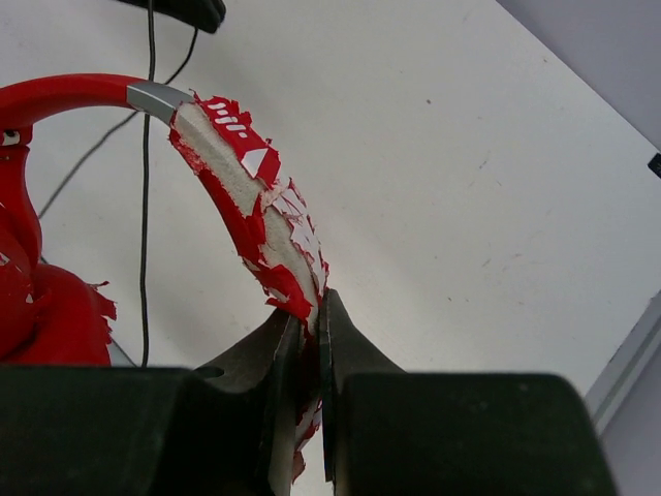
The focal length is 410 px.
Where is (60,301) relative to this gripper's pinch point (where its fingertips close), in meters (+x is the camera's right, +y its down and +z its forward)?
(-0.105, 0.003, 0.015)

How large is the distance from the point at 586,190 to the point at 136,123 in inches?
23.09

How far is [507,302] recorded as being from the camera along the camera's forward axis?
487mm

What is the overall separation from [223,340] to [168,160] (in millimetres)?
221

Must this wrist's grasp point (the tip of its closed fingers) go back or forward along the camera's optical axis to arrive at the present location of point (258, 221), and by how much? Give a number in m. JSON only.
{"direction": "back", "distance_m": 0.043}

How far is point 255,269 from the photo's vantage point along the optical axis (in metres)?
0.111

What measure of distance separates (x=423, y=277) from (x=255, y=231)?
39.8cm

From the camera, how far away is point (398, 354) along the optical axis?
0.454 metres

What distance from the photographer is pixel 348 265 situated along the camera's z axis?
1.550ft

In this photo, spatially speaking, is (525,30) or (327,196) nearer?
(327,196)

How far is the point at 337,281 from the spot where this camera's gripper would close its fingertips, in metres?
0.317

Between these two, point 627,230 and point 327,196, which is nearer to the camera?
point 327,196

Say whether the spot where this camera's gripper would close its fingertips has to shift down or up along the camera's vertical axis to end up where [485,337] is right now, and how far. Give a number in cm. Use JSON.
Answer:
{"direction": "down", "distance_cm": 8.1}

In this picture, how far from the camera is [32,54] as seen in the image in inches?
19.12

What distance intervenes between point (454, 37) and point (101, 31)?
0.476 meters

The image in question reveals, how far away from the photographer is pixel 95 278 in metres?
0.430

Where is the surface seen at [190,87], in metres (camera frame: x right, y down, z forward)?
(-0.176, -0.209, 0.503)

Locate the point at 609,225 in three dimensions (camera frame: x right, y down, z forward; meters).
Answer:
(0.373, -0.038, 0.535)

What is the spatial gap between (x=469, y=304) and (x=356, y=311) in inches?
5.39

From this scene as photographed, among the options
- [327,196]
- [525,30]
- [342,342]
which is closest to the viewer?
[342,342]

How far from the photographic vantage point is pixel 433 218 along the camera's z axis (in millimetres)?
502

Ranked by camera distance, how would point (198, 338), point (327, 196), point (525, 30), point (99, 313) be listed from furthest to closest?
1. point (525, 30)
2. point (327, 196)
3. point (198, 338)
4. point (99, 313)

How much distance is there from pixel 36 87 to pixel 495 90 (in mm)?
578

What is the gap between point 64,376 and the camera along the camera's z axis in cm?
3.4

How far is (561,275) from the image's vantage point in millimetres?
506

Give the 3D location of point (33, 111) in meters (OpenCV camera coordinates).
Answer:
(-0.091, -0.044, 0.122)

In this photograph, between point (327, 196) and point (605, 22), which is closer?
point (327, 196)
